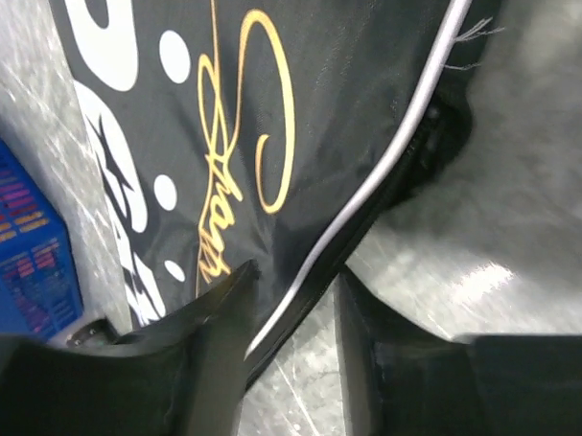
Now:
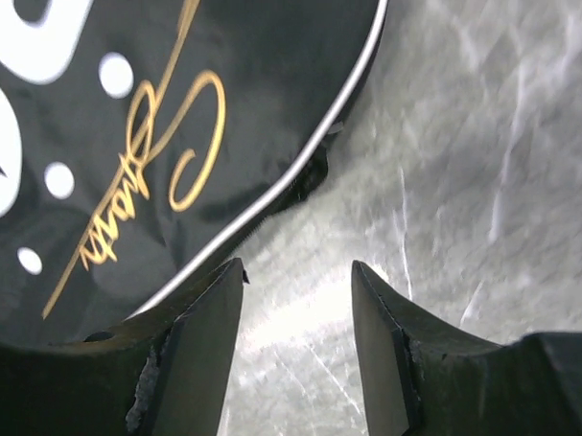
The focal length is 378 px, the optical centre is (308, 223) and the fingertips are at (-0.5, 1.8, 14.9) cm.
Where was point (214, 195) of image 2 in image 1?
[304, 188]
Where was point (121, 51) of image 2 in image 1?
[171, 27]
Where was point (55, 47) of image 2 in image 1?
[125, 46]
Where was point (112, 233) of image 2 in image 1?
[217, 244]
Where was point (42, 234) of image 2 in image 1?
[172, 249]
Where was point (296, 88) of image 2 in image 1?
out of view
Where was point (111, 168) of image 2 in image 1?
[202, 171]
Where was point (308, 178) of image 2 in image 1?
[430, 134]
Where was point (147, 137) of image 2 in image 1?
[221, 125]
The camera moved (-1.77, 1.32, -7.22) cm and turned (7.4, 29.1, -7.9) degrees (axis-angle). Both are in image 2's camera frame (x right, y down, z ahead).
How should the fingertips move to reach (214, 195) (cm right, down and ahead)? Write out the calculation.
Same point in image 1: (304, 188)
Lens distortion: small
With the camera's turn undone = (304, 188) rotated by (-7.4, -29.1, 7.9) degrees = (96, 221)
Parallax in x = 96 - 214 = -118 px
Pixels from centre = 96 - 308 = -212 px
Depth = (focal length * move right - pixels from centre * move ahead) / parallax = (378 * (-1.77) - (-212) * (-7.22)) / (-118) = (-669.06 - 1530.64) / (-118) = -2199.7 / (-118) = 18.6 cm
Right of the camera = (x - centre x) * depth / focal length = (214 - 308) * 18.6 / 378 = -4.6 cm
Down from the camera = (y - centre y) * depth / focal length = (195 - 223) * 18.6 / 378 = -1.4 cm
Offset = (right, down, depth) - fingertips = (-4.6, -1.4, 18.6) - (-0.5, 1.8, 14.9) = (-4.1, -3.2, 3.7) cm
Is that point where the fingertips would close? no
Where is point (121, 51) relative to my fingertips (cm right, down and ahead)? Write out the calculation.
Same point in image 1: (171, 27)
Lens distortion: small
With the camera's turn undone = (171, 27) rotated by (-7.4, -29.1, 7.9) degrees = (-60, -11)
Parallax in x = -60 - 121 = -181 px
Pixels from centre = -60 - 308 = -368 px
Depth = (focal length * move right - pixels from centre * move ahead) / parallax = (378 * (-1.77) - (-368) * (-7.22)) / (-181) = (-669.06 - 2656.96) / (-181) = -3326.02 / (-181) = 18.4 cm
Right of the camera ≈ -9.2 cm
Down from the camera ≈ -8.5 cm
Offset = (right, down, depth) - fingertips = (-9.2, -8.5, 18.4) - (-0.5, 1.8, 14.9) = (-8.7, -10.3, 3.5) cm
Is that point where the fingertips would close? no
